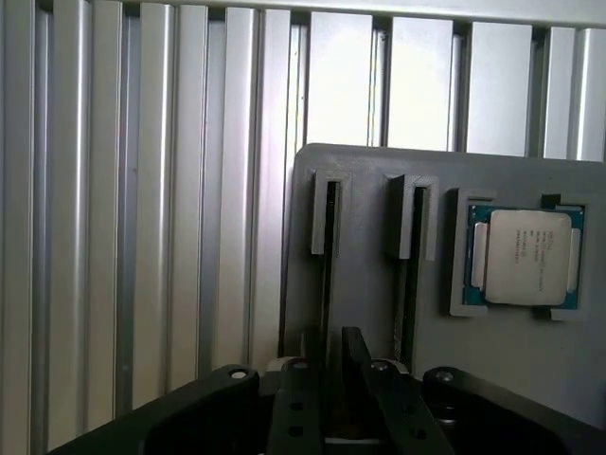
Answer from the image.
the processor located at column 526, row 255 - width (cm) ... 5.2
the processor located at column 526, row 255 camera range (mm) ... 164
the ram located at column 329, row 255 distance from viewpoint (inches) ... 6.4
